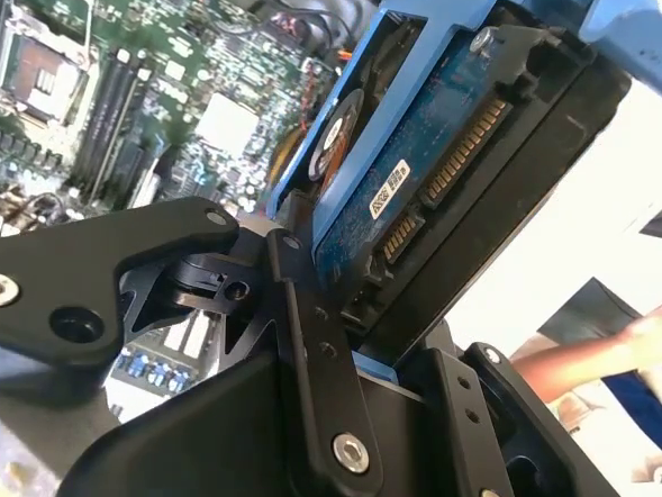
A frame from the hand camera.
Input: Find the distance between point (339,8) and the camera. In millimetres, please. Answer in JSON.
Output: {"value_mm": 385}
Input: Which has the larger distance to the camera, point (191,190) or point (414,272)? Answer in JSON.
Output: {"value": "point (191,190)"}
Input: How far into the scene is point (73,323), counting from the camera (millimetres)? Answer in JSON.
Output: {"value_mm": 65}
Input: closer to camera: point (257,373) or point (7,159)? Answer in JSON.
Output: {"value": "point (257,373)"}
